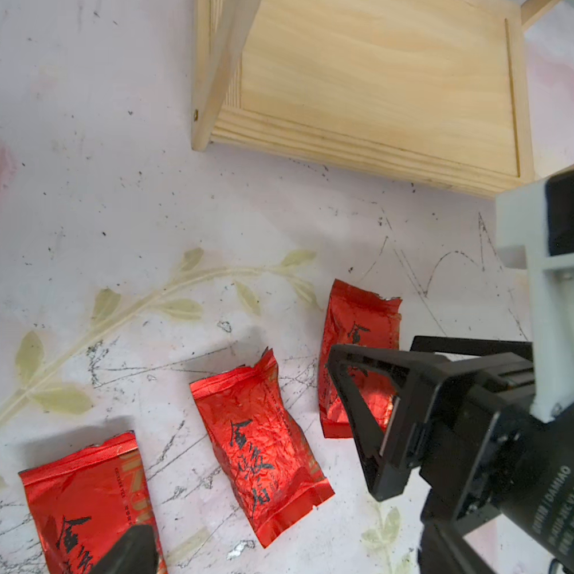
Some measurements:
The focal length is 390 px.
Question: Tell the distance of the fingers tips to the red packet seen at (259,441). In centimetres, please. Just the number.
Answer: 12.6

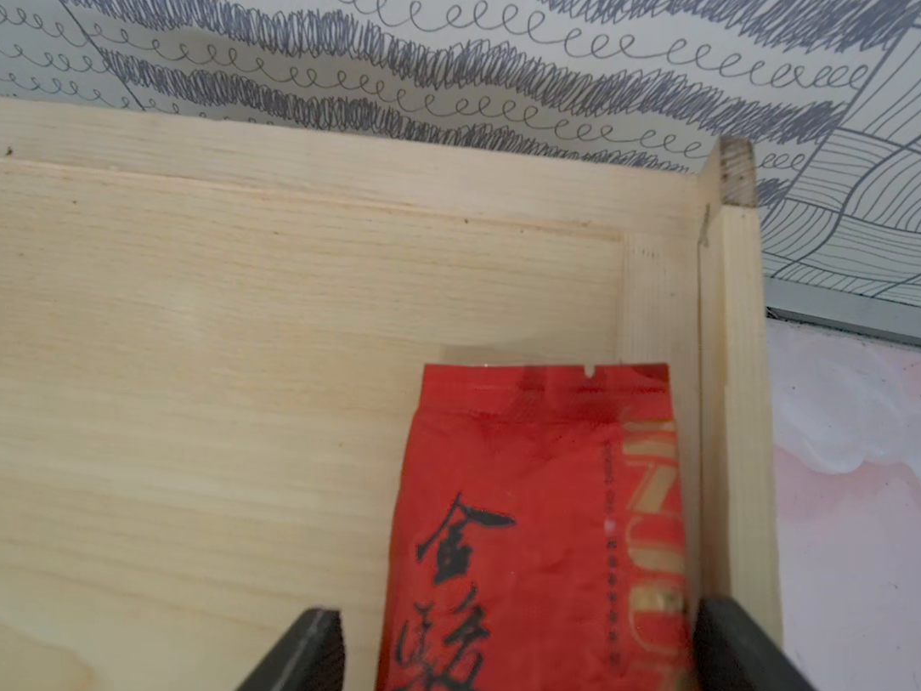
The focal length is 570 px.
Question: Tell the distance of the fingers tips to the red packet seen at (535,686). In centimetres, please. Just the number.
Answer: 1.0

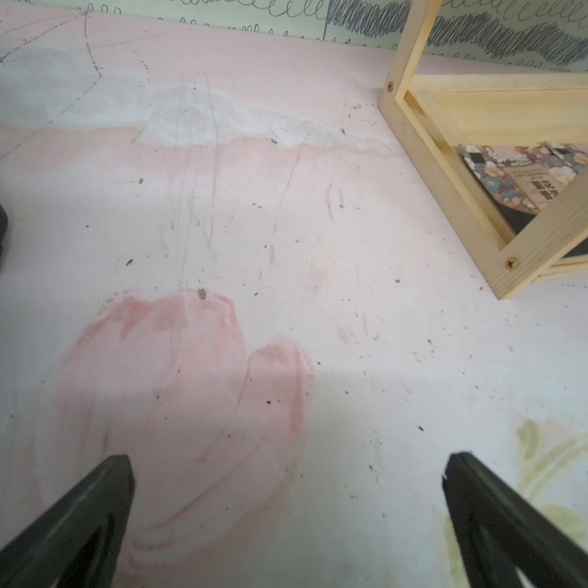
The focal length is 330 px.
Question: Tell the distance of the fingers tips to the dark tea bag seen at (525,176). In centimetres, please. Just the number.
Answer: 21.7

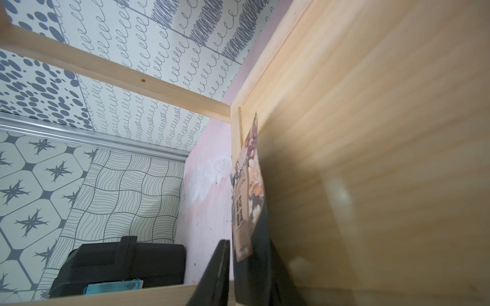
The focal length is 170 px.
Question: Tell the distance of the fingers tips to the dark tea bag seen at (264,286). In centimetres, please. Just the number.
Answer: 3.0

